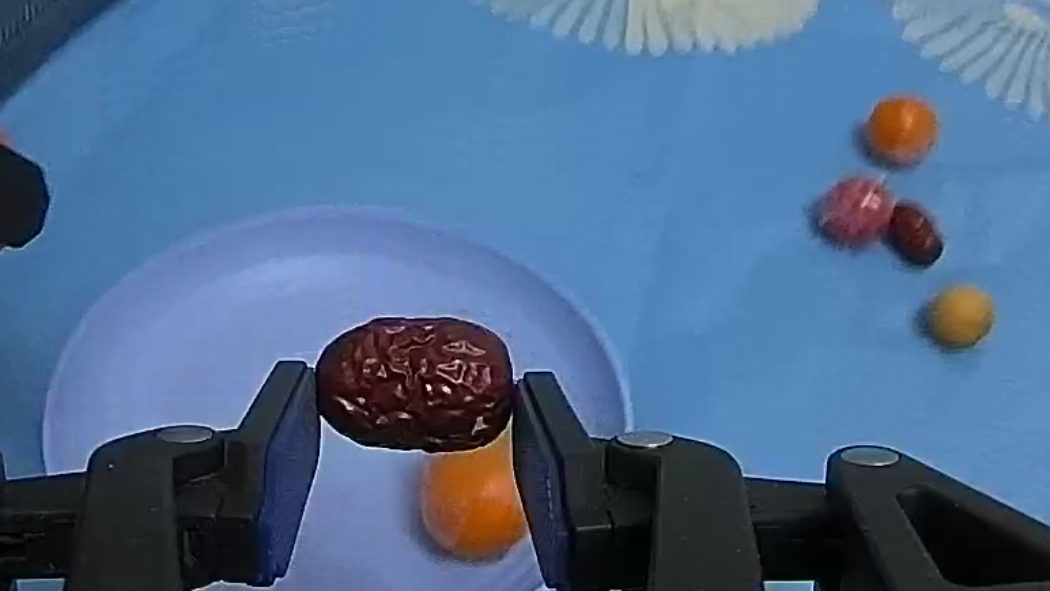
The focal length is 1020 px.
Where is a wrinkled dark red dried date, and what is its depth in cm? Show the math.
Location: (399, 380)
Edges: (414, 319), (414, 448)
Size in pixels = 448 − 319 = 129 px
Physical size ≈ 1.8 cm
Distance from the camera = focal length × physical size / size in pixels = 1020 × 1.8 / 129 = 14.2 cm
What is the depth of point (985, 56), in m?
0.55
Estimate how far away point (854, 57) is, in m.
0.55
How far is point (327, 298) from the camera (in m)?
0.40
